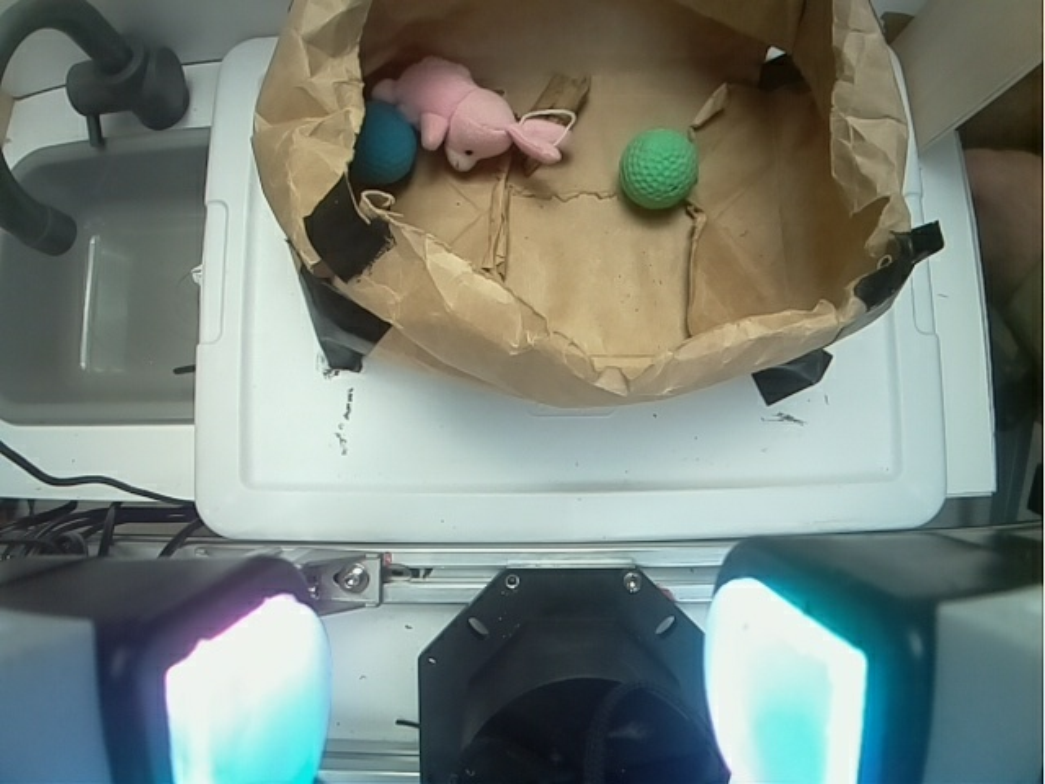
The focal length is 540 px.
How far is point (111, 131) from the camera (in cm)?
31.9
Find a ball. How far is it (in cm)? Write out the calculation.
Pixel: (660, 167)
Edge pixels: (658, 129), (658, 209)
Span in the image = 209 − 129 = 80 px
Actual span ≈ 3.9 cm
Distance from the camera = focal length × actual span / span in the image = 540 × 3.9 / 80 = 26.3 cm
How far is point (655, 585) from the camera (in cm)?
26.7
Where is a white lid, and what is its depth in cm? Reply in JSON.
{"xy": [572, 456], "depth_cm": 29.0}
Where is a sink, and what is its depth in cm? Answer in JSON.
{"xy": [100, 311], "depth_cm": 33.7}
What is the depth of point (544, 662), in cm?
21.8
